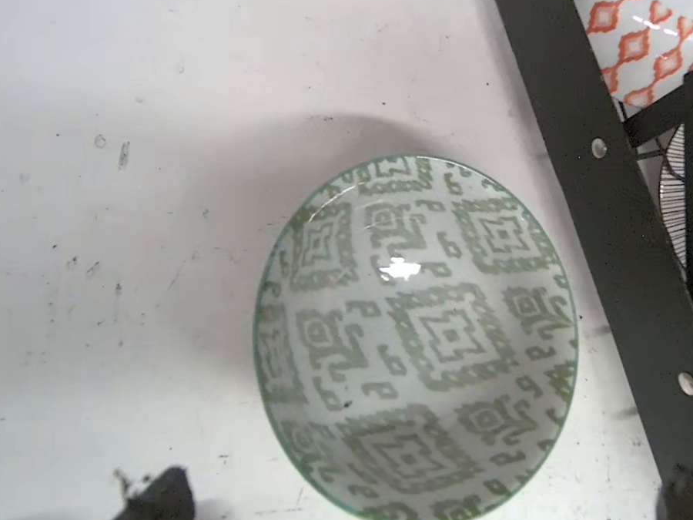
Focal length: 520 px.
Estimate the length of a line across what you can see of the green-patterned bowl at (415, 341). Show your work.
Actual size ~ 11.7 cm
Edge pixels: (252, 342), (577, 342)
Size in the image = 577 - 252 = 325 px
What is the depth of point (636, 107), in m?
0.28
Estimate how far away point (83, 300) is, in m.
0.20
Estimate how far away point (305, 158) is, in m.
0.24
